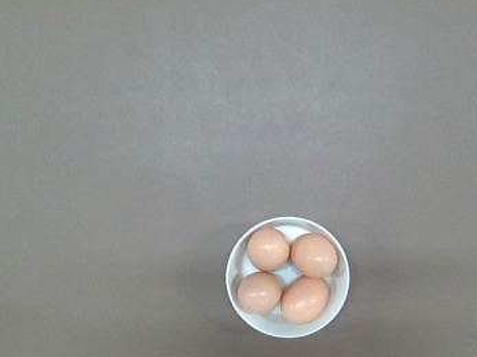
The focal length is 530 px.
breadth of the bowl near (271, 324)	122mm.
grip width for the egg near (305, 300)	45mm.
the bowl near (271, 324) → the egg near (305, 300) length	45mm.
